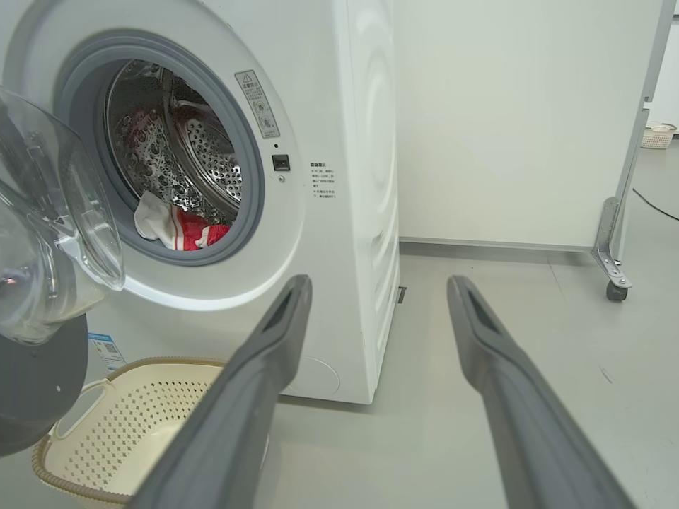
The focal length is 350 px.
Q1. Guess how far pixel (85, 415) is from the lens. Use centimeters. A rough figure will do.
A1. around 54 centimeters

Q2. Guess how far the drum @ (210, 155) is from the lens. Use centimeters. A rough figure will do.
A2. around 80 centimeters

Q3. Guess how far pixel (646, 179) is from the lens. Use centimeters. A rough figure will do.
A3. around 174 centimeters

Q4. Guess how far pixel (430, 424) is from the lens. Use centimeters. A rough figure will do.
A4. around 61 centimeters

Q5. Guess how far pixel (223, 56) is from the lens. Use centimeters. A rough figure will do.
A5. around 42 centimeters

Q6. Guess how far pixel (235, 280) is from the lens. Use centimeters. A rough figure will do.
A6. around 58 centimeters

